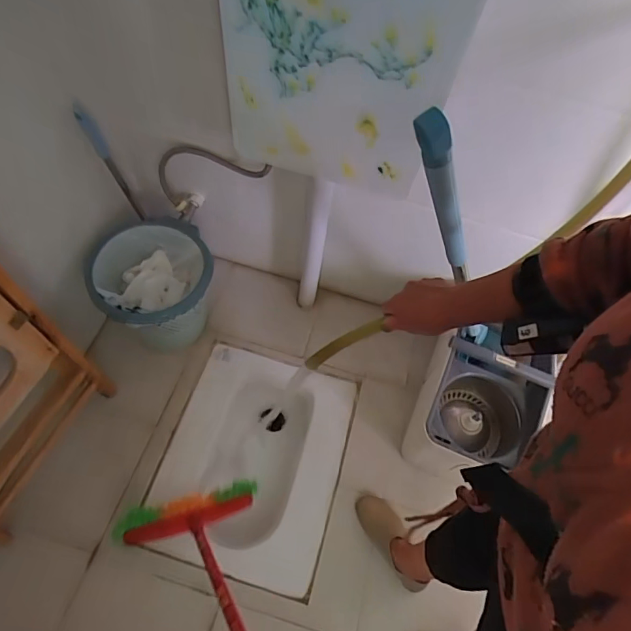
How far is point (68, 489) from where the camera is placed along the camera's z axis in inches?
40.49

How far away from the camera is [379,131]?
73.0cm

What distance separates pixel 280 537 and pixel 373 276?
0.68 m

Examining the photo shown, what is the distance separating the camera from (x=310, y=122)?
743 mm

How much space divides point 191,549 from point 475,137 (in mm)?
1025

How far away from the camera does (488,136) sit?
775mm

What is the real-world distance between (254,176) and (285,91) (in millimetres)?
271

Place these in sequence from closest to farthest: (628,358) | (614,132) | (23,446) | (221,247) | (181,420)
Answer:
1. (628,358)
2. (614,132)
3. (23,446)
4. (181,420)
5. (221,247)

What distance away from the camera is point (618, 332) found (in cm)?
22.3

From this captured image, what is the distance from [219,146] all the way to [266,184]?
133mm

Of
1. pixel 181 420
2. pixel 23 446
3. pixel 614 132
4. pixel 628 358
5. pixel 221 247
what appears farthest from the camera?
pixel 221 247

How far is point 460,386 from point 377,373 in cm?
22.4

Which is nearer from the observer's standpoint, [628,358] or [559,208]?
[628,358]

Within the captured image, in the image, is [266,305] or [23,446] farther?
[266,305]

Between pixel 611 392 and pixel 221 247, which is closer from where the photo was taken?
pixel 611 392

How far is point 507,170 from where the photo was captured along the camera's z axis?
0.84 m

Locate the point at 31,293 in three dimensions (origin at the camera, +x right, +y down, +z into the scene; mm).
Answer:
(-600, -46, 936)

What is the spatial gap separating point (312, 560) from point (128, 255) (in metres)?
0.82

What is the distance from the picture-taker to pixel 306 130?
76.1 cm

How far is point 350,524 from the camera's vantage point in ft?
3.41

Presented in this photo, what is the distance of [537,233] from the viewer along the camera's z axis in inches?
38.33

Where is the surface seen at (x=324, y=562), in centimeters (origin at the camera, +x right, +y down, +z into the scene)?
(2.0, 55.3, 99.7)

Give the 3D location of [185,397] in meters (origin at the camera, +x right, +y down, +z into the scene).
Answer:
(-0.340, 0.215, 1.163)
